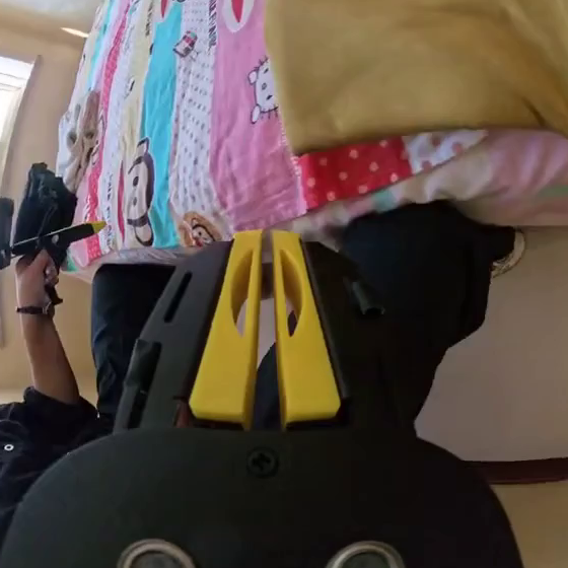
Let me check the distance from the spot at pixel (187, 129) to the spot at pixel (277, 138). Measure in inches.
7.5 in
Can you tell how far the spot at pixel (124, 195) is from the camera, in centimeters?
49.7 cm
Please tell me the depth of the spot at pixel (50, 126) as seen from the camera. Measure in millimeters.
1176 mm
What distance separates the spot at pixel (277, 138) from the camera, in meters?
0.272 m
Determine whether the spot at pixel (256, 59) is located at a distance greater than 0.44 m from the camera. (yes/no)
No
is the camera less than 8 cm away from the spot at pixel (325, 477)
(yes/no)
Yes
